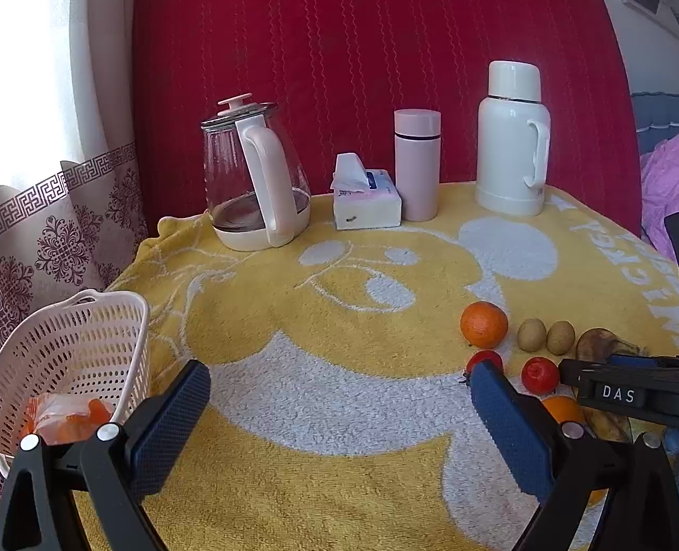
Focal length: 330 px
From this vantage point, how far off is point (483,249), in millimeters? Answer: 360
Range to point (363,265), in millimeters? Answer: 352
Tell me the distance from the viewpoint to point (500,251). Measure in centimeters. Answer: 35.6
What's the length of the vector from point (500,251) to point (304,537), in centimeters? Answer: 35.3
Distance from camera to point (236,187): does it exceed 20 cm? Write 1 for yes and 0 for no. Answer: 1
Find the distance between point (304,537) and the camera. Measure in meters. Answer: 0.134
